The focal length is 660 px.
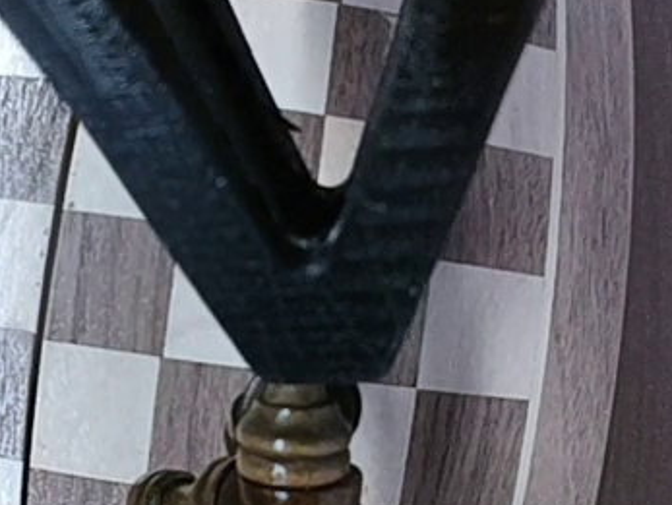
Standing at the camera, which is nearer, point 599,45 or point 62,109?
point 62,109

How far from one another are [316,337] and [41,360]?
0.320 feet

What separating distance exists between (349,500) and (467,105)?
0.174 ft

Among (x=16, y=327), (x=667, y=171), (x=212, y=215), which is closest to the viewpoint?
(x=212, y=215)

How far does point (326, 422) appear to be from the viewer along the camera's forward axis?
3.14 inches

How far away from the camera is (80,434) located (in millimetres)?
138

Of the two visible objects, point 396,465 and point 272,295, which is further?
point 396,465

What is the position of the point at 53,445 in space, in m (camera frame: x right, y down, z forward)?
(-0.065, 0.044, 0.137)

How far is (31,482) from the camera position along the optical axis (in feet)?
0.443

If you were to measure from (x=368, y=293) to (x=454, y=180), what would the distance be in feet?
0.047

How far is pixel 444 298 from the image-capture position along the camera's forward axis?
0.508 feet

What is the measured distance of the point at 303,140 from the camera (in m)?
0.153

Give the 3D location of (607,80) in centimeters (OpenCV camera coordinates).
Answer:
(7.5, -4.8, 16.8)

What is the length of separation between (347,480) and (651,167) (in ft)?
0.532

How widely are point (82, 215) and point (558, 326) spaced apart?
0.118m

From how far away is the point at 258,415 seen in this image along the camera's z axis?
0.264 ft

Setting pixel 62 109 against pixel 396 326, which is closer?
pixel 396 326

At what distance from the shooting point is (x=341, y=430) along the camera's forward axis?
0.081 metres

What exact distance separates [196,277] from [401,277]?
2.0cm

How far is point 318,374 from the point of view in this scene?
0.070 metres

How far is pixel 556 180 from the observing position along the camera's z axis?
0.162 meters

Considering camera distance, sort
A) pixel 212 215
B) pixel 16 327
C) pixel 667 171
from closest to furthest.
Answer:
pixel 212 215
pixel 16 327
pixel 667 171

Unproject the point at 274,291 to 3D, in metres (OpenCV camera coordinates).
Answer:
(-0.006, 0.004, 0.065)
